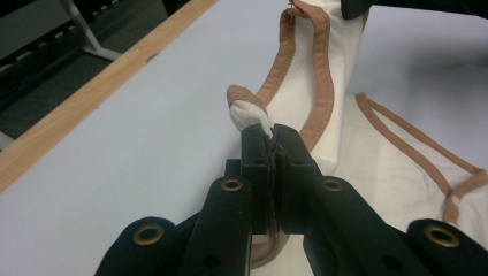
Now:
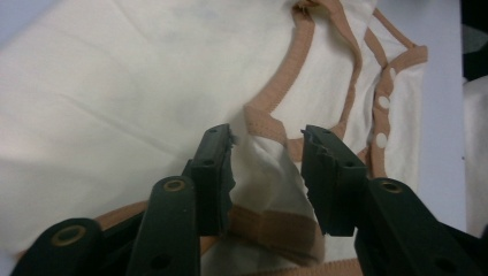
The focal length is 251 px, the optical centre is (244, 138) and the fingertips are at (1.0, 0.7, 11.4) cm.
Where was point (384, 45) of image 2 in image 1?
[444, 172]
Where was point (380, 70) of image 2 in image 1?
[444, 198]
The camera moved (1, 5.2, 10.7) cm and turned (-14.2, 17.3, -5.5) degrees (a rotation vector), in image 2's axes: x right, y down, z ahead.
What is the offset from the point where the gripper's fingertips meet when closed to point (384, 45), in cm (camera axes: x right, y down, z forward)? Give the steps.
Match in image 1: (444, 172)
Lens distortion: small
With the camera's turn undone = (444, 172) rotated by (14.2, -17.3, 5.5) degrees = (340, 121)
Disparity in y = 121 - 45 = 76 px
Pixels from centre = 121 - 138 = -17 px
Depth = (focal length × move down - pixels from centre × move ahead) / disparity = (251 × 5.2 - (-17) × 10.7) / 76 = (1305.2 - (-181.9)) / 76 = 1487.1 / 76 = 19.6 cm
Right of the camera ≈ 11.1 cm
Down from the camera ≈ -7.3 cm
From the fingertips = (right, down, depth) - fingertips = (11.1, -7.3, 19.6) - (1.0, 0.7, 11.4) = (10.1, -8.0, 8.2) cm
Would closing now pinch that exact spot? no
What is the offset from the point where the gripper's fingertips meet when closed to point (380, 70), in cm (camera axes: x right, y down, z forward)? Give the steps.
Match in image 1: (444, 198)
Lens distortion: small
With the camera's turn undone = (444, 198) rotated by (14.2, -17.3, 5.5) degrees = (335, 142)
Disparity in y = 142 - 70 = 72 px
Pixels from centre = 142 - 138 = 4 px
Depth = (focal length × move down - pixels from centre × move ahead) / disparity = (251 × 5.2 - 4 × 10.7) / 72 = (1305.2 - 42.8) / 72 = 1262.4 / 72 = 17.5 cm
Right of the camera ≈ 9.6 cm
Down from the camera ≈ -4.8 cm
From the fingertips = (right, down, depth) - fingertips = (9.6, -4.8, 17.5) - (1.0, 0.7, 11.4) = (8.6, -5.5, 6.1) cm
Would closing now pinch that exact spot? no
